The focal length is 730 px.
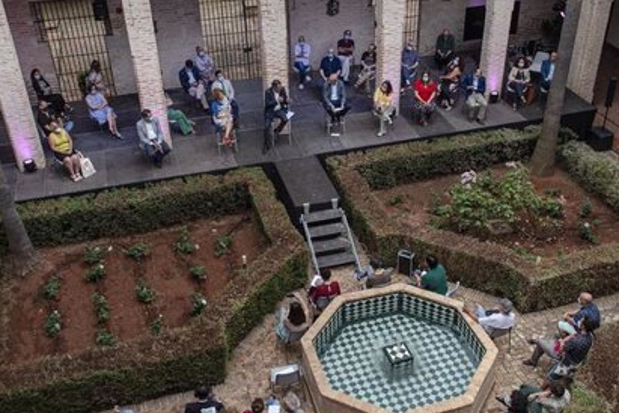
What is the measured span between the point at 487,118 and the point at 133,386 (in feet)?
33.5

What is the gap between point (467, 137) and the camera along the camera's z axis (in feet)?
51.5

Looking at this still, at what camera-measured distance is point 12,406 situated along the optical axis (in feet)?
33.1

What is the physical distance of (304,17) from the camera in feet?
62.9

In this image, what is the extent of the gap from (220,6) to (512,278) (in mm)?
10757

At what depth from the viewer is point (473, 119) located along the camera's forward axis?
54.7ft

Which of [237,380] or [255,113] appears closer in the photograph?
[237,380]

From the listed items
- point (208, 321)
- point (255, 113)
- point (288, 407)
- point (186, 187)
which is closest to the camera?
point (288, 407)

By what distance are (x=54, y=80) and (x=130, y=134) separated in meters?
3.17

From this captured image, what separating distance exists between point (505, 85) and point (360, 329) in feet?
29.0

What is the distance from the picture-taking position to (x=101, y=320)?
11.9 m

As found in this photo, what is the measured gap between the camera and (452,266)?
12583mm

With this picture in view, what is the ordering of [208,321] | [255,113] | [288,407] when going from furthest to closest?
[255,113] > [208,321] > [288,407]

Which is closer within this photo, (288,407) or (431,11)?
(288,407)

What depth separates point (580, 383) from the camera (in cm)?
976

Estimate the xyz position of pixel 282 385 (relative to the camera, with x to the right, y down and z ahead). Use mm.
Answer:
(-397, 2627, 10675)

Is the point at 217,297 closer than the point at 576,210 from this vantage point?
Yes

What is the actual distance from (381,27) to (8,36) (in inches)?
295

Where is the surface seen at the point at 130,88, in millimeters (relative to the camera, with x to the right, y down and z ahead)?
(-4587, -3022, 18914)

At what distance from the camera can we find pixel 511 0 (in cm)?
1648

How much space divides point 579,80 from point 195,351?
1205 centimetres

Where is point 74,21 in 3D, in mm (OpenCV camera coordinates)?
(-5622, -4411, 17760)

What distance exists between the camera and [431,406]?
9.72 m
